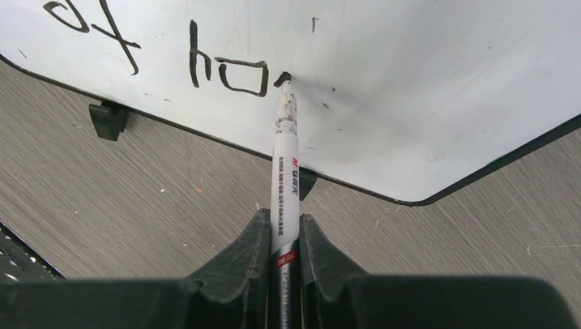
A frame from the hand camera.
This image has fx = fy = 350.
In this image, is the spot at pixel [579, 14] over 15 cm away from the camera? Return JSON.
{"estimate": false}

